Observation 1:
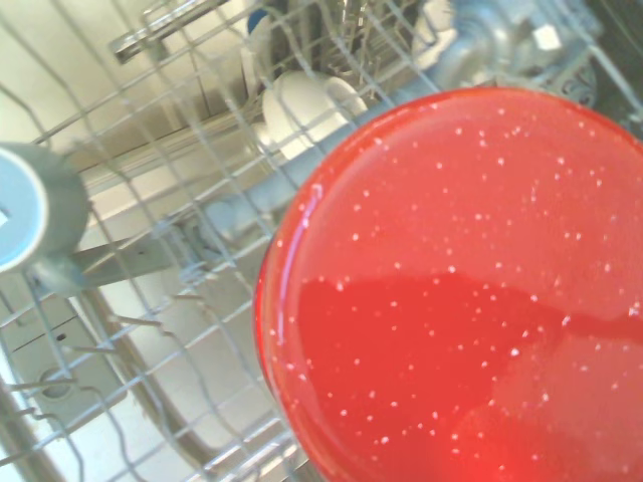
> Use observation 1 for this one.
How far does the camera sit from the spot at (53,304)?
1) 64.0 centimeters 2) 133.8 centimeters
1)
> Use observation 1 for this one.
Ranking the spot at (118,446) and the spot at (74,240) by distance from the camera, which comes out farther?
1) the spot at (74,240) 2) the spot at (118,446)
2)
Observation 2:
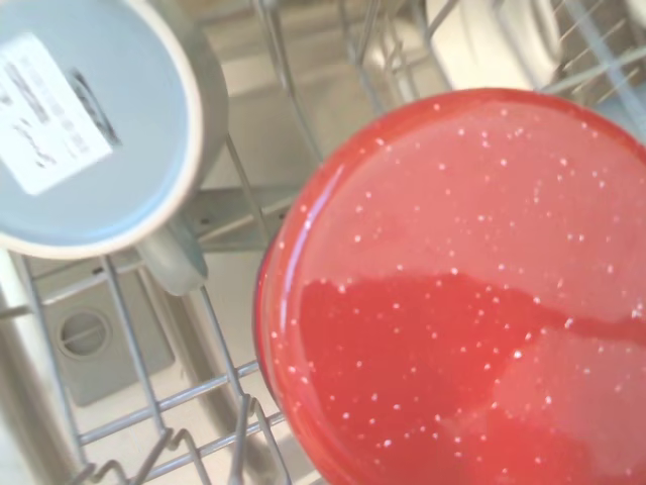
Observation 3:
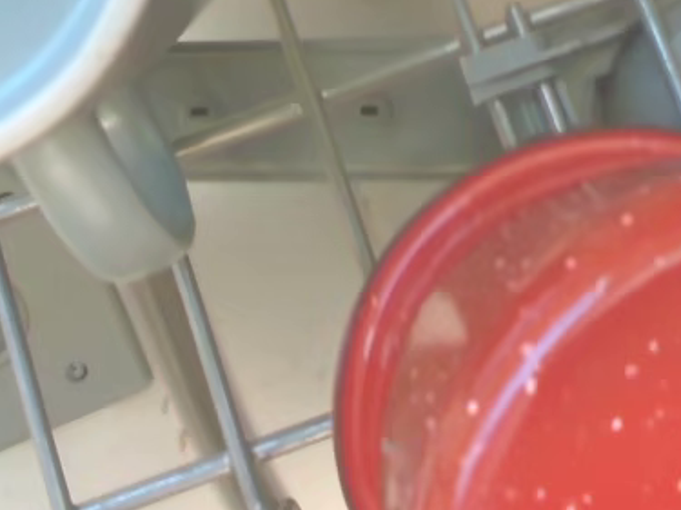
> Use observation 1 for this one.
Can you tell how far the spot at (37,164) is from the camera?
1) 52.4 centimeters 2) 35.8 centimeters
2)
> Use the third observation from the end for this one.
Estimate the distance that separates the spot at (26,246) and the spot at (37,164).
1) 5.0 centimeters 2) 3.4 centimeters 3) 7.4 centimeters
1)
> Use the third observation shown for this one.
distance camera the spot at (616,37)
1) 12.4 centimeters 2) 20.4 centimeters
2)
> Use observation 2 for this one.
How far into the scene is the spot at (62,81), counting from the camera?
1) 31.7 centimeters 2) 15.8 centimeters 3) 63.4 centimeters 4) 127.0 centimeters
2)
